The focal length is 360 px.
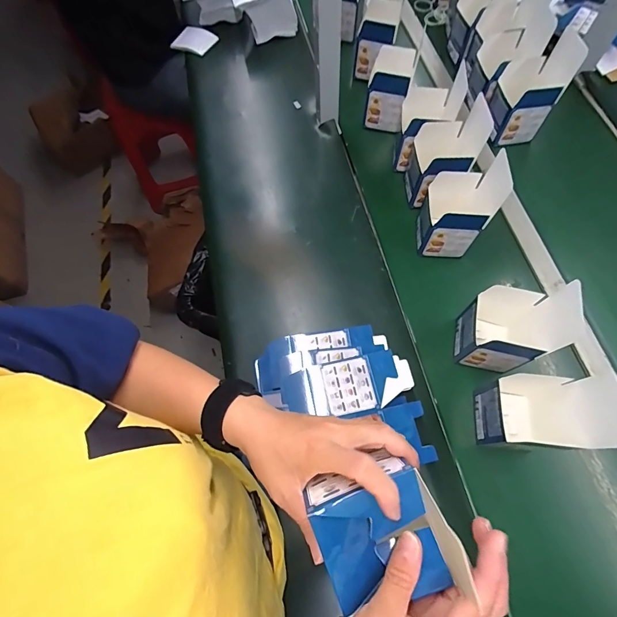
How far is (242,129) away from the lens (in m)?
0.801

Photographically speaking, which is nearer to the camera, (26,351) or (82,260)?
(26,351)

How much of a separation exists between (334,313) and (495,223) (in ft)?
1.059

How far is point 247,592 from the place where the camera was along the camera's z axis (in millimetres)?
265

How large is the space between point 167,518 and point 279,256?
0.530 m

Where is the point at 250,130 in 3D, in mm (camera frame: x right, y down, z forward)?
(-128, -394, 800)

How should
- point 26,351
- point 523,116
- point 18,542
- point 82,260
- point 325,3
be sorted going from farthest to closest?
point 82,260 > point 523,116 > point 325,3 > point 26,351 > point 18,542

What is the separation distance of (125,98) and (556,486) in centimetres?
156.5

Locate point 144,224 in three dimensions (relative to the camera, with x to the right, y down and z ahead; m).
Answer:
(-0.714, -0.368, 1.575)

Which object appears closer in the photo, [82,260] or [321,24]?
[321,24]

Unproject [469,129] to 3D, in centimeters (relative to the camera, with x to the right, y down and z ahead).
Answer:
(27.4, -30.4, 61.5)

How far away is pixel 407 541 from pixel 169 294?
119.1 centimetres

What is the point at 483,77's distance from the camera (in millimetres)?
729

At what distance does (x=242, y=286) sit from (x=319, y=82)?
0.420 m

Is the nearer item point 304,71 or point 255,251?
point 255,251

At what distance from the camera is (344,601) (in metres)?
0.249

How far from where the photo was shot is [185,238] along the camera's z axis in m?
1.366

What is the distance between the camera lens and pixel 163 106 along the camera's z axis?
1.149m

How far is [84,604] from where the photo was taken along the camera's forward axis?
6.41 inches

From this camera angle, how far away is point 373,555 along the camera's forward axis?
25.9 centimetres

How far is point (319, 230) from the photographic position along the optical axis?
69.3 cm

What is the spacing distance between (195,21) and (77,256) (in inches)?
41.09

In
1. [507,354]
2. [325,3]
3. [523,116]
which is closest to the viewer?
[507,354]
